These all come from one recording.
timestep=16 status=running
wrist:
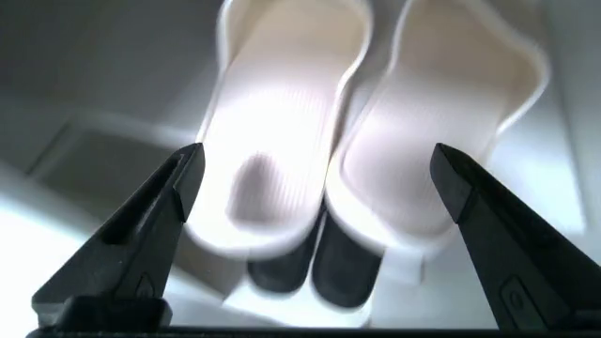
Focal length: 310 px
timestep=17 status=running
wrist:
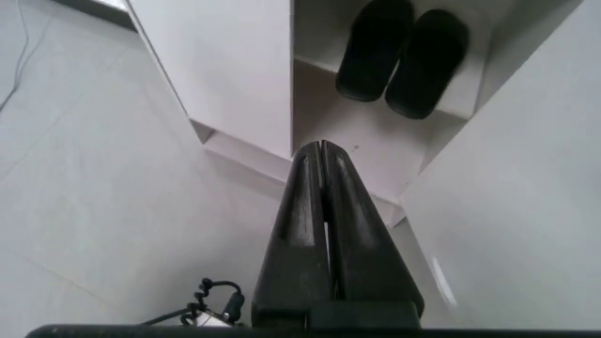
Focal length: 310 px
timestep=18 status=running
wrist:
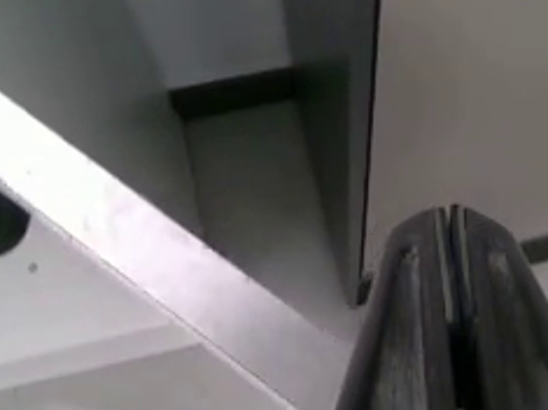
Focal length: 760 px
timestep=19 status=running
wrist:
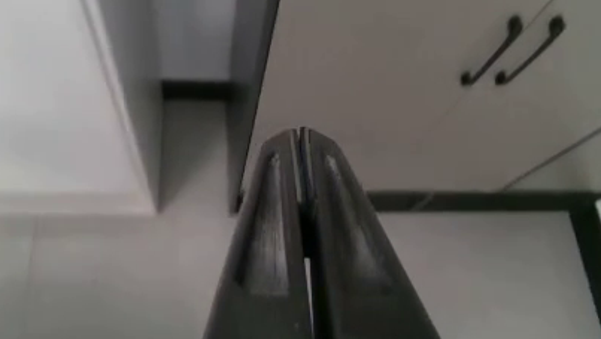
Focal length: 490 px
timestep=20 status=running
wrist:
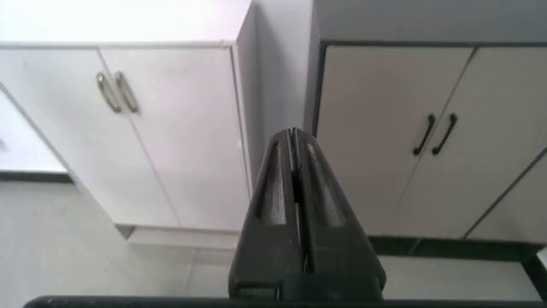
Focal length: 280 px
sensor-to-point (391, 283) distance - 1.068 metres
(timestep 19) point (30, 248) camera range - 1.028 metres
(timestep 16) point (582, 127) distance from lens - 0.226 metres
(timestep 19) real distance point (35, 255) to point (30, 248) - 0.019 metres
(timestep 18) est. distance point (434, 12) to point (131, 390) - 0.821 metres
